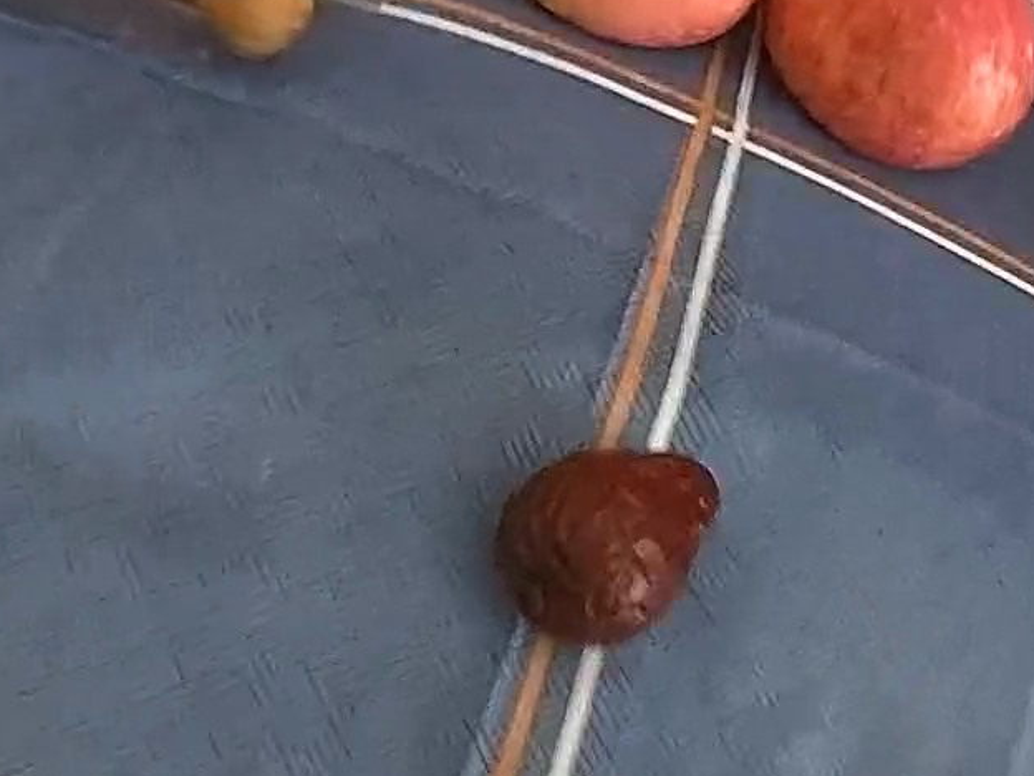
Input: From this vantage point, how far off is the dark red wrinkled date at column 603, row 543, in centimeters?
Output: Roughly 17.3 cm from the viewpoint.
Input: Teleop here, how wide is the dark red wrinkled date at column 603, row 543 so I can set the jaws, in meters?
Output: 0.037 m
